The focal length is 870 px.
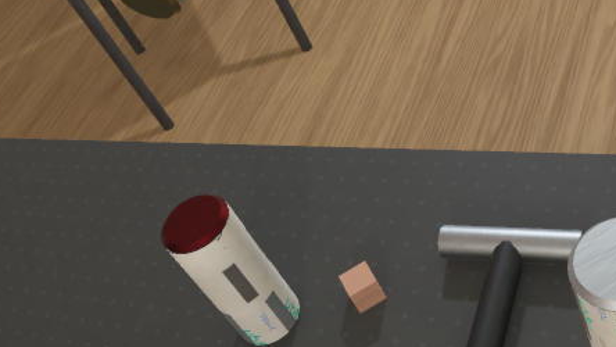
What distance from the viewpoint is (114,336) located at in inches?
30.54

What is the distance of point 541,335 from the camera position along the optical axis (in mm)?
603

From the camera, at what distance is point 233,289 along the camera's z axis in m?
0.644

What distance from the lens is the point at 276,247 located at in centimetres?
76.8

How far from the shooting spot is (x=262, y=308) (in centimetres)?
66.6

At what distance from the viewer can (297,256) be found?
75.1 centimetres

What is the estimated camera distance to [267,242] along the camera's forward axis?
77.7 cm

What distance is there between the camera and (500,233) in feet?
2.112
